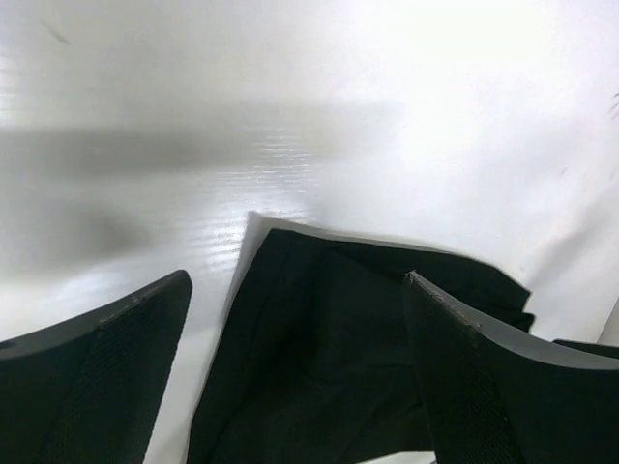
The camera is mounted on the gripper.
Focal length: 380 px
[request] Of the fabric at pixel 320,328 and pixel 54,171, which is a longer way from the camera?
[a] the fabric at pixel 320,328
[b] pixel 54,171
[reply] a
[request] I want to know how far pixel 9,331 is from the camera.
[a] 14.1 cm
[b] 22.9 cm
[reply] a
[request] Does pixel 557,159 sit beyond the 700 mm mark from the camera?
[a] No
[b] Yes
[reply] a
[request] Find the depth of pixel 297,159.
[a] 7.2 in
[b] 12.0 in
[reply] a
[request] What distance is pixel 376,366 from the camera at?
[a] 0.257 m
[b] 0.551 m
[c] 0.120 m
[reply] a
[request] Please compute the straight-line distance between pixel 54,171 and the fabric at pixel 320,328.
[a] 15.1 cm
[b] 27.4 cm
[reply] a
